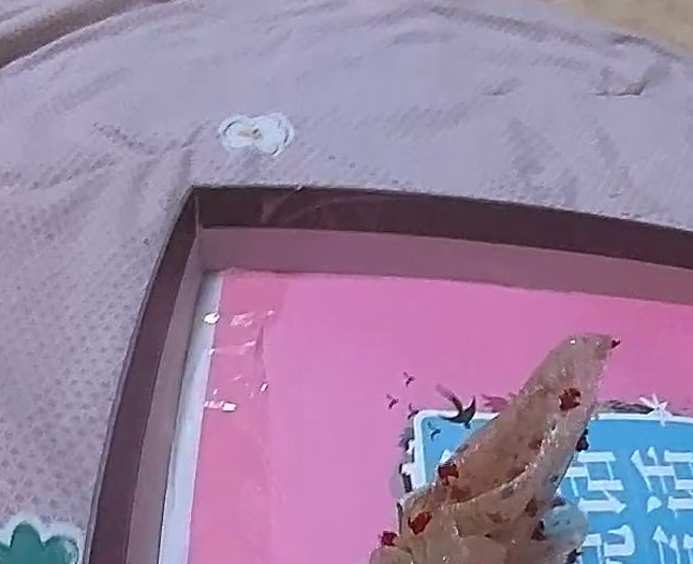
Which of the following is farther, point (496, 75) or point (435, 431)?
point (496, 75)

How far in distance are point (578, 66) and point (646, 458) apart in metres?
0.295

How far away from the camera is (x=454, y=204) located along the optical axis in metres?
0.235

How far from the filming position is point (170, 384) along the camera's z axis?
0.197 meters

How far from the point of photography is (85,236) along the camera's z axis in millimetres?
242

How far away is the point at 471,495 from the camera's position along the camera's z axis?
0.402 feet

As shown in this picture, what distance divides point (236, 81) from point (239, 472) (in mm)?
218

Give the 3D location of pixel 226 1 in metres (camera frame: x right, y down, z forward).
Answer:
(-0.082, -0.188, 0.408)

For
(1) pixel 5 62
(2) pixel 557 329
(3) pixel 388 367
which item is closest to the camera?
(3) pixel 388 367

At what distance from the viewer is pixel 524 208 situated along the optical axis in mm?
236

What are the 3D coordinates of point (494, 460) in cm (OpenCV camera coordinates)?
(2.9, 3.4, 12.3)

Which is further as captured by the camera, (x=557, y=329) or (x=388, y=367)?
(x=557, y=329)

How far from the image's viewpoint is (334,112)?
317mm

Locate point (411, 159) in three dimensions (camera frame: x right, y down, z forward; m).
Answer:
(0.028, -0.056, 0.294)

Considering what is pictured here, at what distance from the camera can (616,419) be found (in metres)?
0.208

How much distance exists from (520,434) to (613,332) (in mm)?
136

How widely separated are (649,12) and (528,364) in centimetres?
51.7

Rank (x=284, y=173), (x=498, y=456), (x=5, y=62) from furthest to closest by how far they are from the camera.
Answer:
1. (x=5, y=62)
2. (x=284, y=173)
3. (x=498, y=456)

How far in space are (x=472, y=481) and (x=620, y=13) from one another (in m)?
0.562

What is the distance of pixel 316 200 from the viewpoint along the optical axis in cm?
23.2

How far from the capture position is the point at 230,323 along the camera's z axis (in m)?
0.227

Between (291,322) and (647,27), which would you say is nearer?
(291,322)

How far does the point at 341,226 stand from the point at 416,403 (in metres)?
0.070
